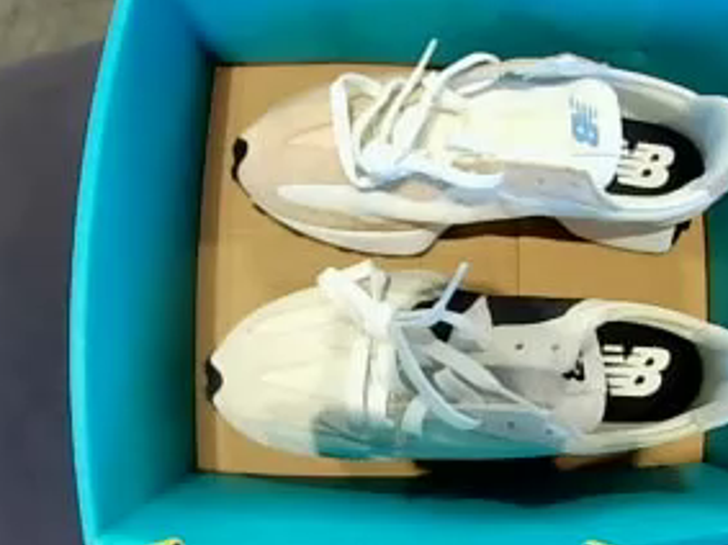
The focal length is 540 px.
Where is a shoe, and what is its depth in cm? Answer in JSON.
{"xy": [376, 363], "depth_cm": 25.2}
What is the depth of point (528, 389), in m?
0.241
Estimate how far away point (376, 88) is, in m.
0.251
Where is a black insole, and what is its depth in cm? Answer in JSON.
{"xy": [662, 158], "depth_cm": 28.7}
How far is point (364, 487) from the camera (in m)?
0.311
